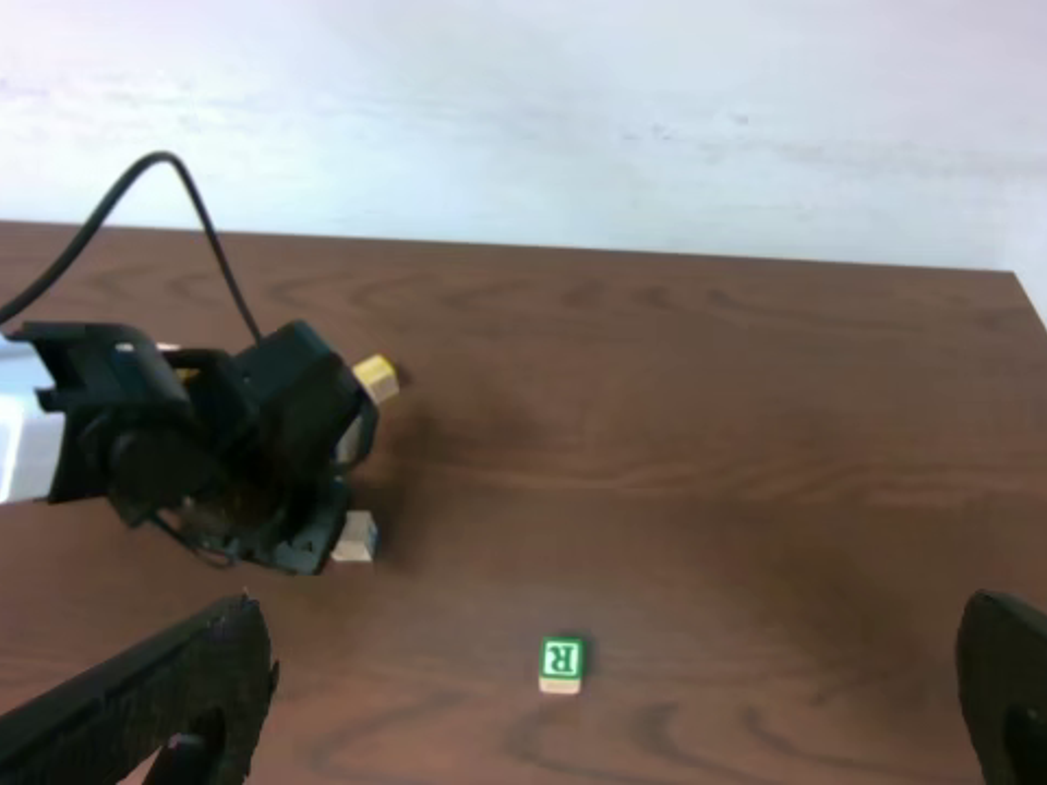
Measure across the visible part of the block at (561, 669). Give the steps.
Actual size: about 3.8 cm
Endpoints: (560, 691), (564, 637)
Apparent size = sqrt((564 - 560)^2 + (691 - 637)^2) = 54 px
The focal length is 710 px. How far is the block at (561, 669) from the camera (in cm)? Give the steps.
Distance = focal length * actual size / apparent size = 710 * 3.8 / 54 = 50.0 cm
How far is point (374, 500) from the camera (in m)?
0.622
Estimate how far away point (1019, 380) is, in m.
0.756
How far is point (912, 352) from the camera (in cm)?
77.5
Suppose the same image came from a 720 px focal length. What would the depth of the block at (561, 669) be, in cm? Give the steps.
Distance = focal length * actual size / apparent size = 720 * 3.8 / 54 = 50.7 cm
